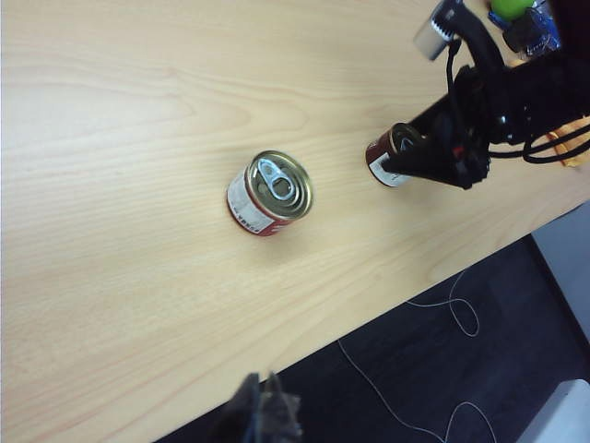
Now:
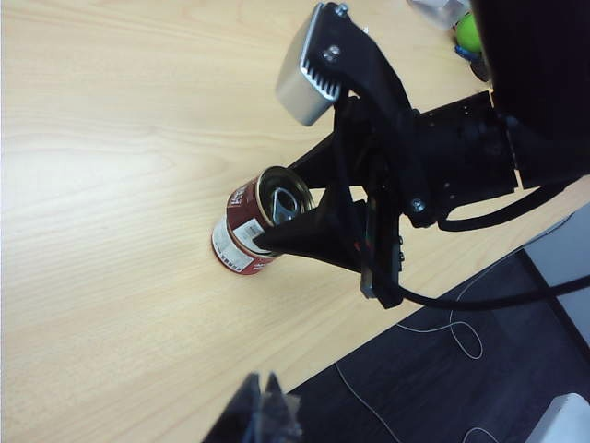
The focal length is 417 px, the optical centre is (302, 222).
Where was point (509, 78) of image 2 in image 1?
moved
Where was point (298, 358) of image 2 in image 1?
[313, 325]
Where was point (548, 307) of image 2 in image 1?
[547, 292]
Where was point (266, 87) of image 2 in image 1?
[294, 37]
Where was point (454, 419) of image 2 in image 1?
[446, 392]
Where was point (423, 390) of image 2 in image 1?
[418, 363]
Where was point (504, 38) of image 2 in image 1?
moved
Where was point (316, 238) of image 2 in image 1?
moved
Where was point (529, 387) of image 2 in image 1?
[521, 367]
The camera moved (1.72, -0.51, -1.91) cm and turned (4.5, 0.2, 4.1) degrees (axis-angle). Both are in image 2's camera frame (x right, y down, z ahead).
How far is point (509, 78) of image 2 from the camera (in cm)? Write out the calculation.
Same point in image 1: it moved, so can't triangulate
Depth ≈ 19.1 cm
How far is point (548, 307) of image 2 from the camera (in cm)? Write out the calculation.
Same point in image 1: (547, 292)
Lens distortion: small
With the camera's turn undone = (547, 292) rotated by (-4.5, -0.2, -4.1) degrees = (554, 308)
Parallax in x = 554 - 548 = 6 px, too small to triangulate
Depth ≈ 199.0 cm
